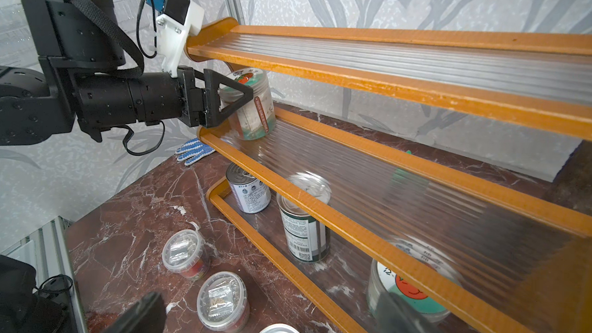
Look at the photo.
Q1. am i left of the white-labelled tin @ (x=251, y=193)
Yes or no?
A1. no

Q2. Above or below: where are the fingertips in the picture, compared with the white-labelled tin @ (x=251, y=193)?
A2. The fingertips appear below the white-labelled tin @ (x=251, y=193) in the picture.

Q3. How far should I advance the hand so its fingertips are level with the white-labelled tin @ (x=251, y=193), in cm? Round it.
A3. 30cm from the fingertips.

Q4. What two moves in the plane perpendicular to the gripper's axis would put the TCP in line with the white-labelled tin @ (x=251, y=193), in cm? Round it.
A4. Shift 4cm to the left and 13cm down.

